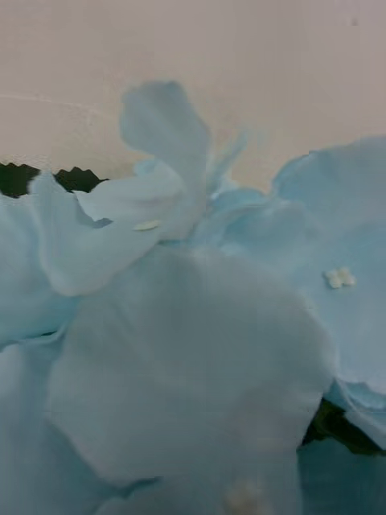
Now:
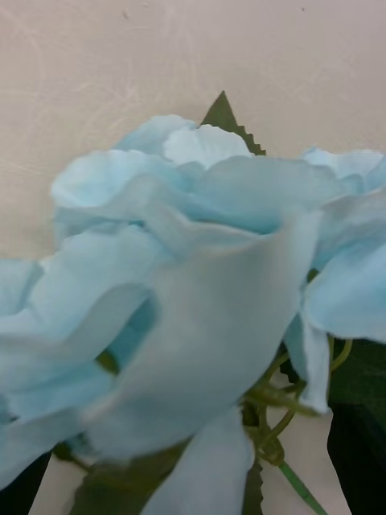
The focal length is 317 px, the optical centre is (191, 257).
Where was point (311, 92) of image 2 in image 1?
out of view
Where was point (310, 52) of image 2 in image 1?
out of view
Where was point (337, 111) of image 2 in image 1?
out of view
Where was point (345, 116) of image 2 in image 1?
out of view
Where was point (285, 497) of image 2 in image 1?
out of view
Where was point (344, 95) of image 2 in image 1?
out of view
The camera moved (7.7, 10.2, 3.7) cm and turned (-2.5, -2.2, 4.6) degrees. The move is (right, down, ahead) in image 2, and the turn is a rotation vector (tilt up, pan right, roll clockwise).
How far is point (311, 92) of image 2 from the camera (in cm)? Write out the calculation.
Match in image 1: out of view, so can't triangulate
Depth by eye ≈ 13.8 cm
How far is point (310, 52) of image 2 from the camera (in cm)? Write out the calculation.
Match in image 1: out of view, so can't triangulate
Depth by eye ≈ 13.5 cm
